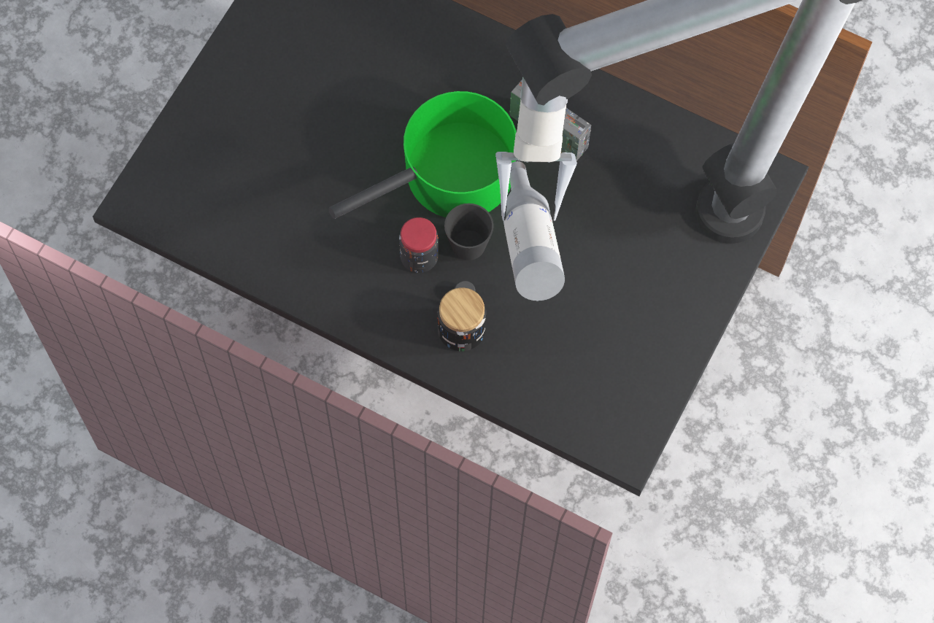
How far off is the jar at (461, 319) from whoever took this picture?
3.45 m.
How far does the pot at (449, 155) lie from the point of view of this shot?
3.67 m.
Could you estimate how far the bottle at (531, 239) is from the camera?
3.13 m.
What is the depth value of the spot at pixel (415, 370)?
3.52 m.
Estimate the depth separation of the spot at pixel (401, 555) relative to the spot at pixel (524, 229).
0.62 m.
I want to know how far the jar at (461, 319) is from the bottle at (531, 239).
0.36 m.
